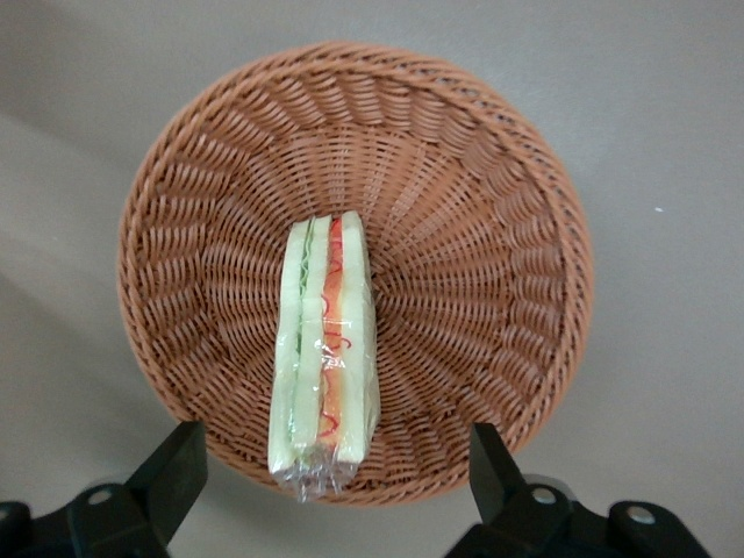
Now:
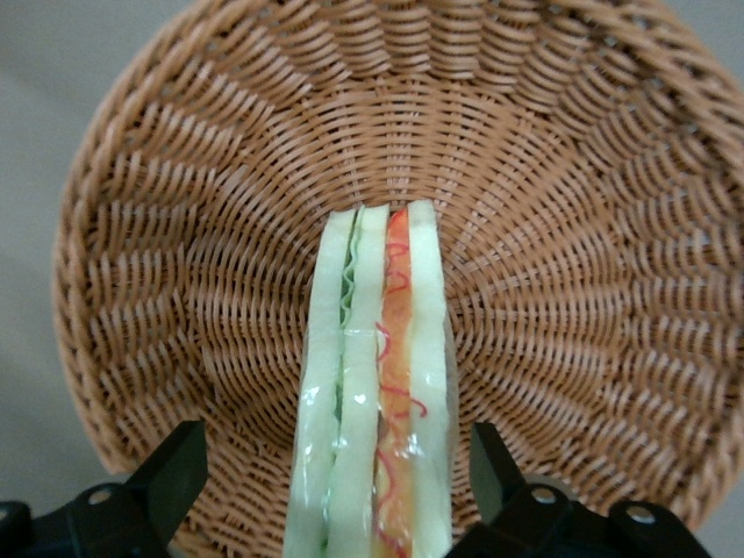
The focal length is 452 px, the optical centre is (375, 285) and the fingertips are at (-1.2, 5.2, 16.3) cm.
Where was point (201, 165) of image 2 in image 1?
[205, 197]
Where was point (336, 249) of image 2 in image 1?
[297, 248]
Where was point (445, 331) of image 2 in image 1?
[364, 296]
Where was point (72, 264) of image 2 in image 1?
[129, 271]
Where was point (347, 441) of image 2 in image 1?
[303, 364]
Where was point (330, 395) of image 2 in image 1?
[293, 339]
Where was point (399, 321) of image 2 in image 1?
[333, 291]
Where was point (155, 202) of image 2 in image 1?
[177, 226]
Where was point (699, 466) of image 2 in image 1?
[546, 373]
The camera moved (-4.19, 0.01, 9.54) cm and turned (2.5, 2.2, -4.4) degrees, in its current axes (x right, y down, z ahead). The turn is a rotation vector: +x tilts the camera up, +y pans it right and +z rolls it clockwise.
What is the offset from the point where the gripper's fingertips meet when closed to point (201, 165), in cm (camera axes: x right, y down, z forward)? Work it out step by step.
Same point in image 1: (205, 197)
Lens distortion: small
With the camera's turn undone = (205, 197) rotated by (-2.5, -2.2, 4.4) degrees = (193, 203)
Parallax in y = 203 - 165 = 38 px
Pixels from centre = 203 - 285 = -82 px
Depth = (focal length · move down - pixels from centre · move ahead) / parallax = (452 · 0.01 - (-82) · 9.54) / 38 = (4.52 - (-782.28)) / 38 = 786.8 / 38 = 20.7 cm
Right of the camera = (x - centre x) · depth / focal length = (201 - 375) · 20.7 / 452 = -8.0 cm
Down from the camera = (y - centre y) · depth / focal length = (165 - 285) · 20.7 / 452 = -5.5 cm
From the fingertips = (right, down, depth) - fingertips = (-8.0, -5.5, 20.7) - (-1.2, 5.2, 16.3) = (-6.8, -10.7, 4.4) cm
Is that point where the fingertips would close? no
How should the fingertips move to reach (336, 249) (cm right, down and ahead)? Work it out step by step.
Same point in image 1: (297, 248)
Lens distortion: small
With the camera's turn undone = (297, 248) rotated by (-2.5, -2.2, 4.4) degrees = (282, 261)
Parallax in x = 282 - 336 = -54 px
Pixels from centre = 282 - 375 = -93 px
Depth = (focal length · move right - pixels from centre · move ahead) / parallax = (452 · (-4.19) - (-93) · 9.54) / (-54) = (-1893.88 - (-887.22)) / (-54) = -1006.66 / (-54) = 18.6 cm
Right of the camera = (x - centre x) · depth / focal length = (336 - 375) · 18.6 / 452 = -1.6 cm
Down from the camera = (y - centre y) · depth / focal length = (249 - 285) · 18.6 / 452 = -1.5 cm
From the fingertips = (right, down, depth) - fingertips = (-1.6, -1.5, 18.6) - (-1.2, 5.2, 16.3) = (-0.4, -6.7, 2.3) cm
Is that point where the fingertips would close? no
